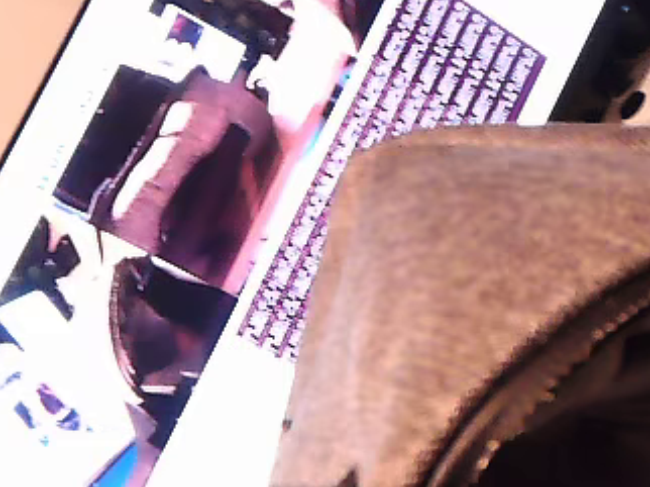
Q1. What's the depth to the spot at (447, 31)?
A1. Looking through the camera, the spot at (447, 31) is about 617 millimeters away.

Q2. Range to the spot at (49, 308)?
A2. The camera sees the spot at (49, 308) at a depth of 544 millimeters.

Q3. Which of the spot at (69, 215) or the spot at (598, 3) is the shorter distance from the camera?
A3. Of the spot at (69, 215) and the spot at (598, 3), the lower depth value goes to the spot at (69, 215).

